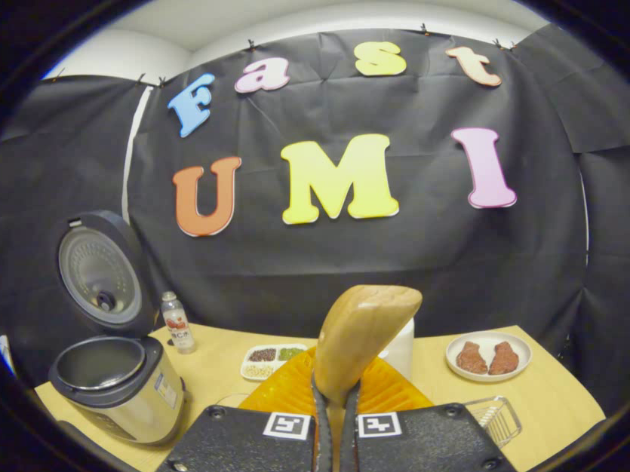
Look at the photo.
Tell which is farther away: pixel (347, 253) or pixel (398, 385).
Pixel (347, 253)
Say the depth of pixel (136, 205). (in cm)
78.8 centimeters
Looking at this photo, what's the depth of pixel (282, 293)? (in cm)
75.6 centimeters
